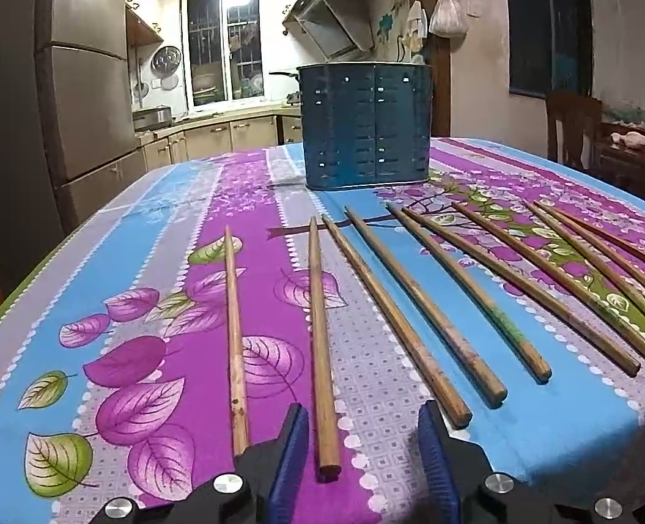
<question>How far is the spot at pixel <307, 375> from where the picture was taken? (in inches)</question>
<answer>About 6.0 inches.</answer>
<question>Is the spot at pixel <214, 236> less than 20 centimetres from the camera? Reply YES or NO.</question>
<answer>NO</answer>
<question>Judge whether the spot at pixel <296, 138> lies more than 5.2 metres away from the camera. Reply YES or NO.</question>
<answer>NO</answer>
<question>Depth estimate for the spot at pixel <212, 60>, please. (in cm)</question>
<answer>Looks like 318.3 centimetres.</answer>
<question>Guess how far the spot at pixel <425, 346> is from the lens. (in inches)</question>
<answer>About 6.4 inches.</answer>
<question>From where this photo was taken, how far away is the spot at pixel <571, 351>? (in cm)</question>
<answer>Roughly 14.7 centimetres from the viewpoint.</answer>
